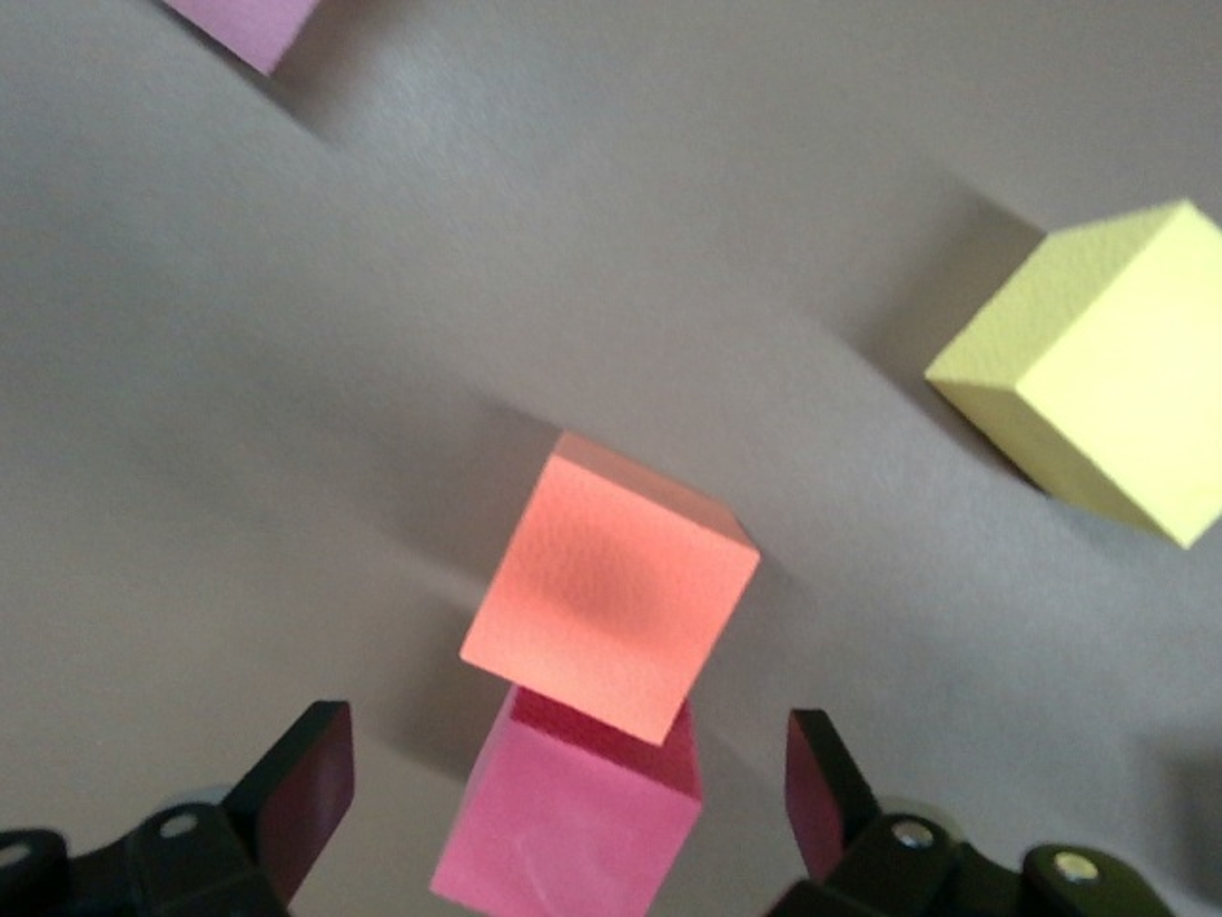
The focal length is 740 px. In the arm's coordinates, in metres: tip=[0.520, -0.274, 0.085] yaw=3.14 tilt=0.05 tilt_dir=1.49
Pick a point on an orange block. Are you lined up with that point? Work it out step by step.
Orange block: at (625, 572)
Where the gripper would land: (578, 684)
Offset right in the picture ≈ 0.013 m
Offset up in the picture ≈ 0.030 m
Picture right, in the arm's axes = (cos(yaw), sin(yaw)) = (cos(3.14), sin(3.14)) = (-1.000, 0.002)
Picture up, in the arm's axes = (-sin(yaw), cos(yaw)) = (-0.002, -1.000)
Move = offset right × picture right + offset up × picture up = 0.013 × (-1.000, 0.002) + 0.030 × (-0.002, -1.000) = (-0.013, -0.030) m
New position = tip + move = (0.520, -0.274) + (-0.013, -0.030) = (0.507, -0.304) m
Distance to move = √((-0.013)² + (-0.030)²) = 0.033 m
Lined up (within 0.02 m)? 0.033 ≥ 0.02, so no
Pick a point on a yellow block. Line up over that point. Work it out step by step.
Yellow block: at (1089, 367)
Where the gripper would land: (578, 684)
Offset right in the picture ≈ 0.130 m
Offset up in the picture ≈ 0.080 m
Picture right, in the arm's axes = (cos(yaw), sin(yaw)) = (cos(3.14), sin(3.14)) = (-1.000, 0.002)
Picture up, in the arm's axes = (-sin(yaw), cos(yaw)) = (-0.002, -1.000)
Move = offset right × picture right + offset up × picture up = 0.130 × (-1.000, 0.002) + 0.080 × (-0.002, -1.000) = (-0.130, -0.080) m
New position = tip + move = (0.520, -0.274) + (-0.130, -0.080) = (0.390, -0.354) m
Distance to move = √((-0.130)² + (-0.080)²) = 0.153 m
Lined up already (within 0.02 m)? 0.153 ≥ 0.02, so no
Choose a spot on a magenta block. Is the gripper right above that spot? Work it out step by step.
Magenta block: at (579, 812)
Where the gripper would land: (578, 684)
Offset right in the picture ≈ -0.001 m
Offset up in the picture ≈ -0.040 m
Picture right, in the arm's axes = (cos(yaw), sin(yaw)) = (cos(3.14), sin(3.14)) = (-1.000, 0.002)
Picture up, in the arm's axes = (-sin(yaw), cos(yaw)) = (-0.002, -1.000)
Move = offset right × picture right + offset up × picture up = -0.001 × (-1.000, 0.002) + (-0.040) × (-0.002, -1.000) = (0.001, 0.040) m
New position = tip + move = (0.520, -0.274) + (0.001, 0.040) = (0.521, -0.234) m
Distance to move = √(0.001² + 0.040²) = 0.040 m
Lined up (within 0.02 m)? 0.040 ≥ 0.02, so no
